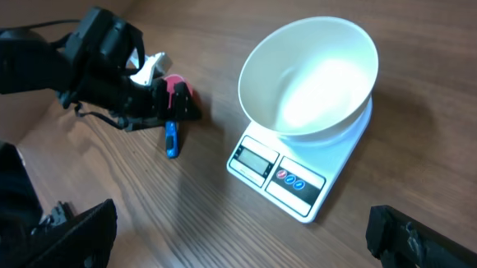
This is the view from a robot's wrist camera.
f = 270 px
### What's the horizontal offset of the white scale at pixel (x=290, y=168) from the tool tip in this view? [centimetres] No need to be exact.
Right 6 centimetres.

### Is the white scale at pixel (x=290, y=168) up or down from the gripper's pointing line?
Down.

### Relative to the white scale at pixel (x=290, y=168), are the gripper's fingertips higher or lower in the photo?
Lower.

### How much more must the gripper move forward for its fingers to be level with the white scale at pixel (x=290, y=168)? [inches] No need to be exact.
~9 inches.

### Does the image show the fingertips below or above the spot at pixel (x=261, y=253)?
Above.

